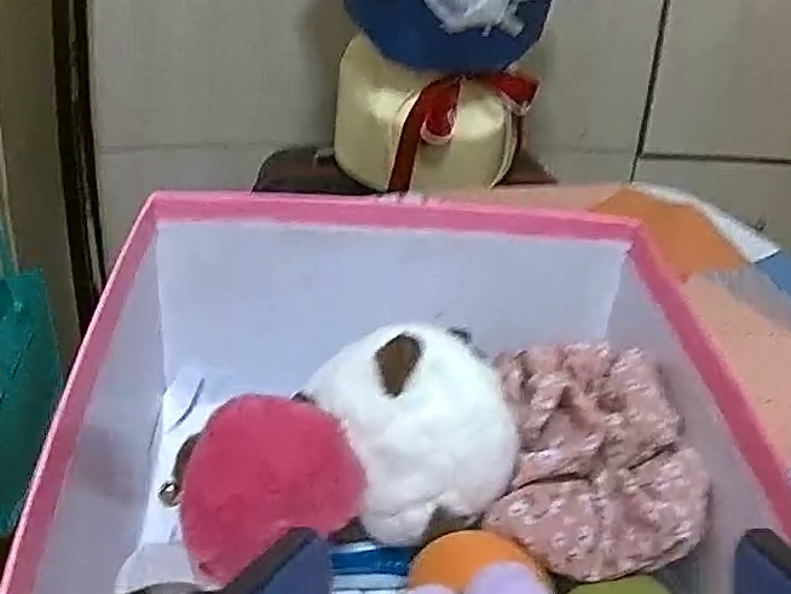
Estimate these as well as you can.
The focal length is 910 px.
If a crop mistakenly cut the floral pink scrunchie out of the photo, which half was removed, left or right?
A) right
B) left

A

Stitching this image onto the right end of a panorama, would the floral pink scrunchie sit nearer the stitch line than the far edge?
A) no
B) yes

A

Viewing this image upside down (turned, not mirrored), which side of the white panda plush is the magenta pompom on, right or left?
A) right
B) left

A

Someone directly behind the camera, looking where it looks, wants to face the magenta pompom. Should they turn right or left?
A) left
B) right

A

